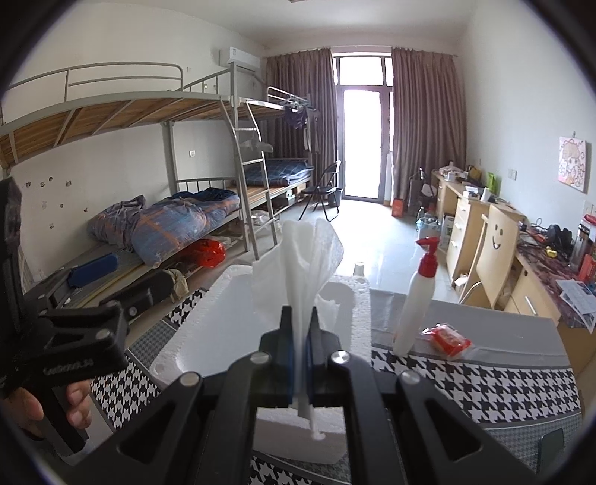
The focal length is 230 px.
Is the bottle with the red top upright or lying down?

The bottle with the red top is standing upright.

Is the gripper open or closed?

Closed on a white tissue.

Does the spot at pixel (264, 245) or the houndstooth tablecloth at pixel (466, 384) sit farther from the camera?

spot at pixel (264, 245)

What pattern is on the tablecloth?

The tablecloth has bands of black and white houndstooth.

The white tissue at pixel (298, 257) is how far from the camera? Use inches.

5.0

